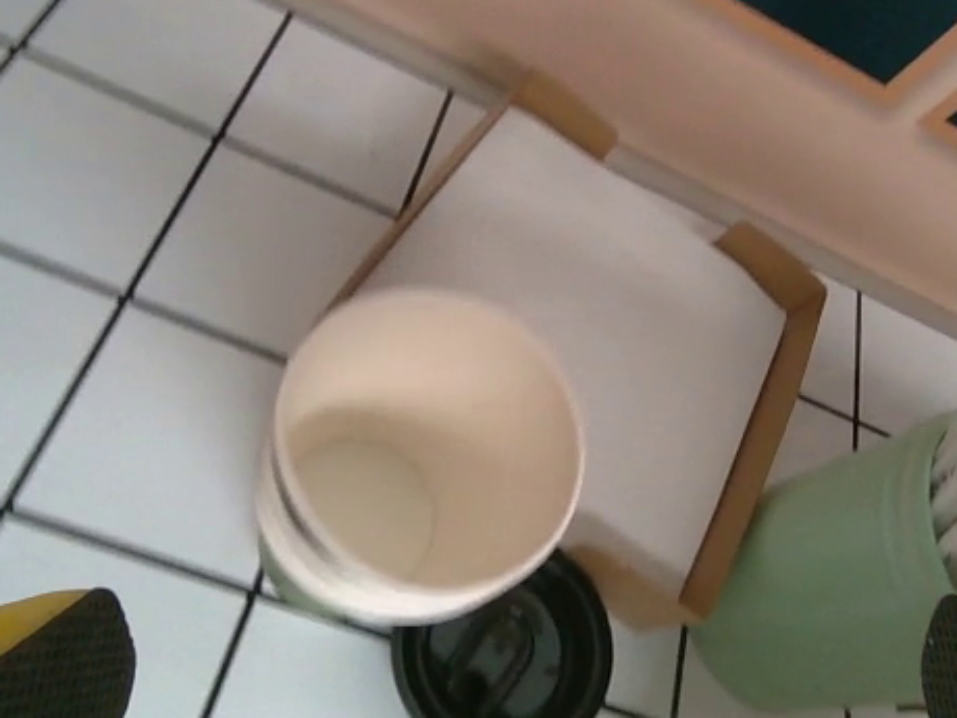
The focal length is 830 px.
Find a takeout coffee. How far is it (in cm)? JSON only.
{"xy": [429, 452], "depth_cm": 31.1}
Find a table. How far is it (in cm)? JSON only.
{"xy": [44, 350], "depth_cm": 34.1}
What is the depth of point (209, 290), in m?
0.379
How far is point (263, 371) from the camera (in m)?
0.374
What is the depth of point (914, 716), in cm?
43.0
